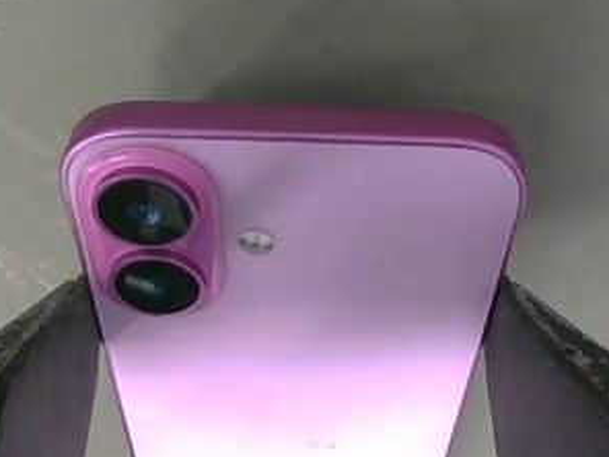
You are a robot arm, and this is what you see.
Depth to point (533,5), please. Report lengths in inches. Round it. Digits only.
5
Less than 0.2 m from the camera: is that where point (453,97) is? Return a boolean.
true
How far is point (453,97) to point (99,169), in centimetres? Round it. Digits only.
6
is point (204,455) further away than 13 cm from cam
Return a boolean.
true
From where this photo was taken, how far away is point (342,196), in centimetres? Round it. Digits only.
12
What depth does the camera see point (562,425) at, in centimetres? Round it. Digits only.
11
